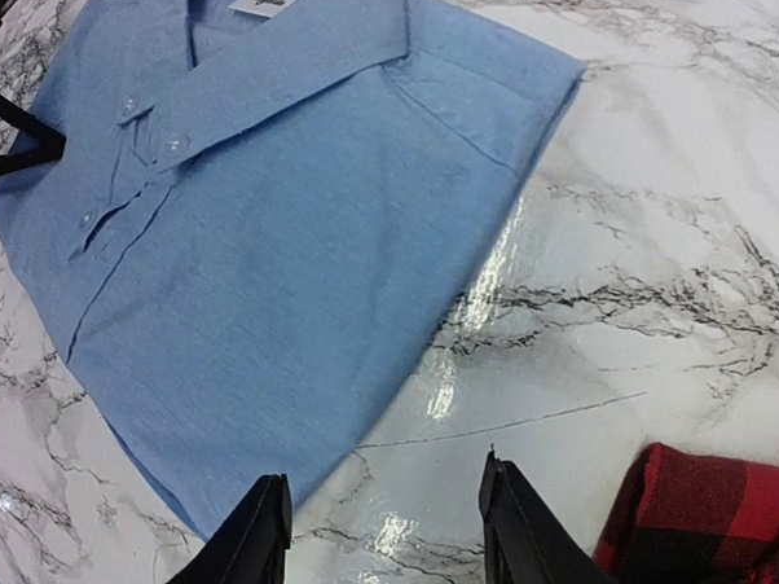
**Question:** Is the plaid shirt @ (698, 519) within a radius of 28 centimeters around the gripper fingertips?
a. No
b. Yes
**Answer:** b

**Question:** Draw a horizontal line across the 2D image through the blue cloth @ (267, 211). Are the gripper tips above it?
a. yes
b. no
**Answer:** b

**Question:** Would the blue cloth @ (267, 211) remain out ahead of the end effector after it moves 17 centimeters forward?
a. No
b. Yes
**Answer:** a

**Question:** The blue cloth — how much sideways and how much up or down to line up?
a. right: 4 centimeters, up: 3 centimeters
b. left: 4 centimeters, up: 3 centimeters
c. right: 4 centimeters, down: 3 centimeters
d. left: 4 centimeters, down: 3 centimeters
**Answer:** b

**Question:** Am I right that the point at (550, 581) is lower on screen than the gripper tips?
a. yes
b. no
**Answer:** a

